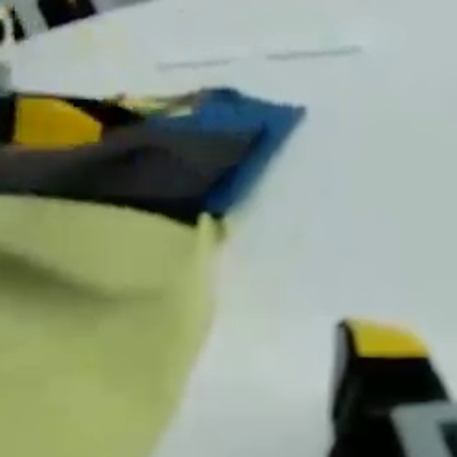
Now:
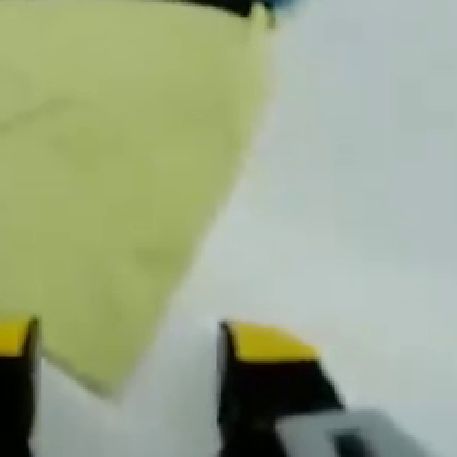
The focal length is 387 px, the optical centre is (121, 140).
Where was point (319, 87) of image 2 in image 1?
[264, 321]
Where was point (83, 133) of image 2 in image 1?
[21, 379]
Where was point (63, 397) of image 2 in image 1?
out of view
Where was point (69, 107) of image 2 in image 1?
[12, 346]
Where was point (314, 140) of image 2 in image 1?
[246, 396]
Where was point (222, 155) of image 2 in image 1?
[144, 417]
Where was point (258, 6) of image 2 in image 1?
[206, 218]
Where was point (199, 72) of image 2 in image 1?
[136, 312]
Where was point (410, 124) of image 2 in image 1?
hidden
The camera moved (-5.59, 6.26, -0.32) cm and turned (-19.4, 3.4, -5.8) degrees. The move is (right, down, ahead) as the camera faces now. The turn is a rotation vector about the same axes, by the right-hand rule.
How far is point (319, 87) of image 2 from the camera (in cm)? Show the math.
Same point in image 1: (264, 321)
Lens distortion: too large to triangulate
Depth by eye ≈ 19.0 cm
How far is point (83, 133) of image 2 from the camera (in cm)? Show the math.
Same point in image 1: (21, 379)
Lens distortion: too large to triangulate
Depth by eye ≈ 21.2 cm
